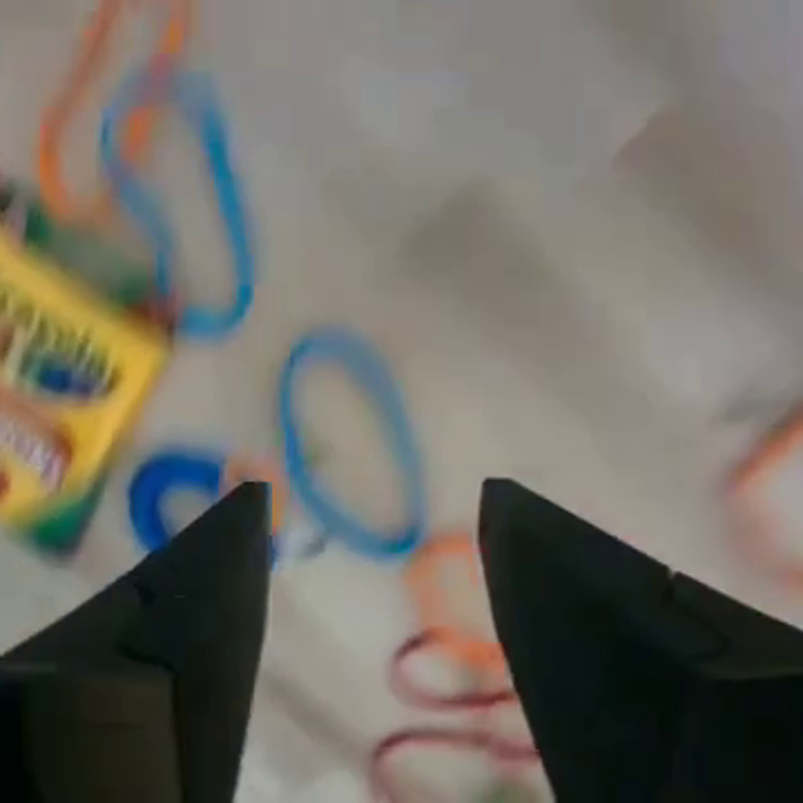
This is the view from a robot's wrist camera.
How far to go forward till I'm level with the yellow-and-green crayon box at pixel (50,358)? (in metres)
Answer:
roughly 0.124 m
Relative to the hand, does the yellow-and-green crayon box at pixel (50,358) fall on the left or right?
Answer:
left
